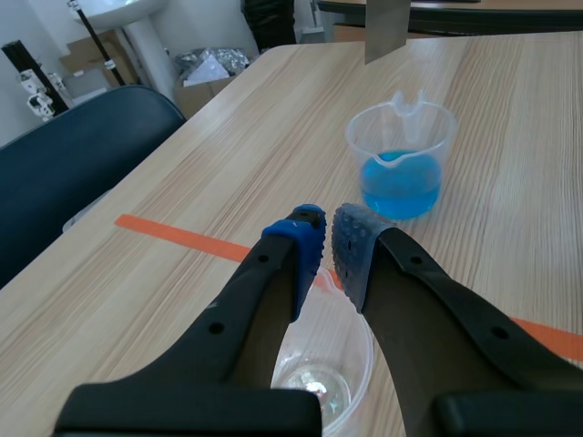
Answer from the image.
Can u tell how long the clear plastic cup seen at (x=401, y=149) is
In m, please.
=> About 0.113 meters.
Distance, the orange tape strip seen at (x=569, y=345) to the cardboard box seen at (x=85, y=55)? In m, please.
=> About 2.521 meters.
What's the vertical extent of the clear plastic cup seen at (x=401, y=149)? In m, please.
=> About 0.086 meters.
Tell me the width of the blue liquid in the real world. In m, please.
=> About 0.071 meters.
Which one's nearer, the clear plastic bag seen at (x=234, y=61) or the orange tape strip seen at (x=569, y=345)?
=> The orange tape strip.
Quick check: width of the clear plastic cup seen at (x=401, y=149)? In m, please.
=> About 0.080 meters.
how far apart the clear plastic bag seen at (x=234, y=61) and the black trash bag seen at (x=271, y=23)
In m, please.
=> About 0.373 meters.
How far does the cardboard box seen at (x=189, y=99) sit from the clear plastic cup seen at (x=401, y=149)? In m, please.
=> About 2.041 meters.
